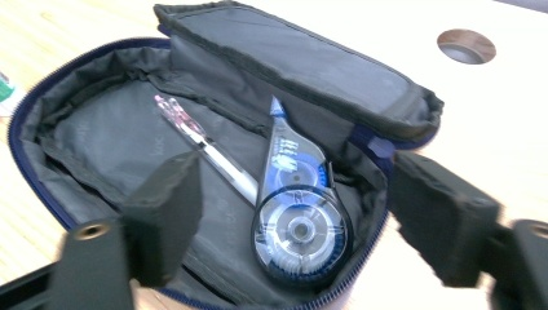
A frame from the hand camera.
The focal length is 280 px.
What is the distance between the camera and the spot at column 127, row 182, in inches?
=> Roughly 6.6 in.
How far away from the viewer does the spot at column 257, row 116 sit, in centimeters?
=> Roughly 19.3 cm.
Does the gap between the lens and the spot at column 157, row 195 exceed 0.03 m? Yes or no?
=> Yes.
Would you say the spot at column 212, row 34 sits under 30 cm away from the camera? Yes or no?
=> Yes.
